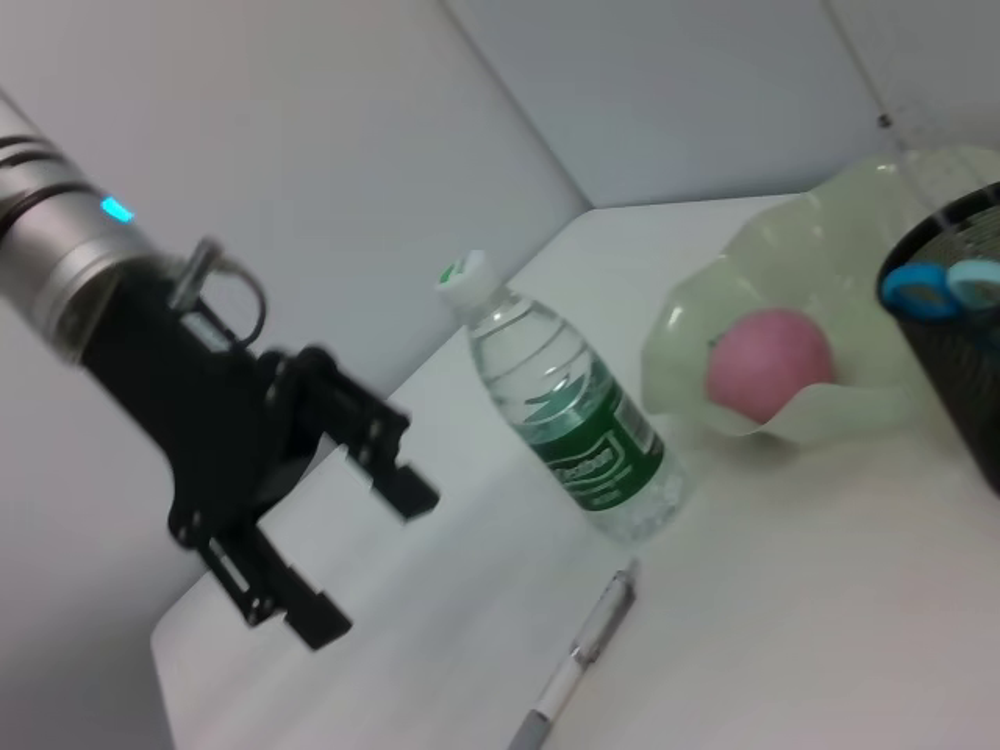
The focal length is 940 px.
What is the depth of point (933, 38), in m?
0.540
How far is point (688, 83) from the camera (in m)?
0.735
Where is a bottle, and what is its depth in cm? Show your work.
Position in the image: (571, 413)
Endpoints: (449, 265), (666, 524)
Size in the image = sqrt((666 - 449)^2 + (524 - 265)^2) = 338 px
Actual size: about 18.1 cm
Depth = focal length * actual size / size in the image = 940 * 18.1 / 338 = 50.3 cm
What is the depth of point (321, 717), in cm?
58.3
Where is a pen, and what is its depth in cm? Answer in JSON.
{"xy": [582, 658], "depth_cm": 46.2}
